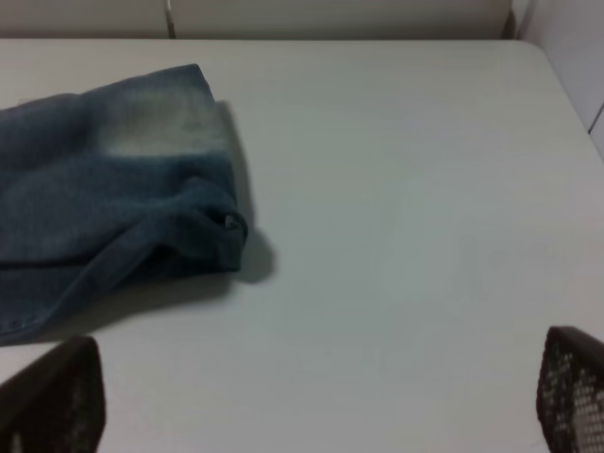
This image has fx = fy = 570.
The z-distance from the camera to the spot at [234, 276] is 461 millimeters.
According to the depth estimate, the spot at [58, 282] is 434 millimeters from the camera.
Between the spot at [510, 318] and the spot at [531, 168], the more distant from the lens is the spot at [531, 168].
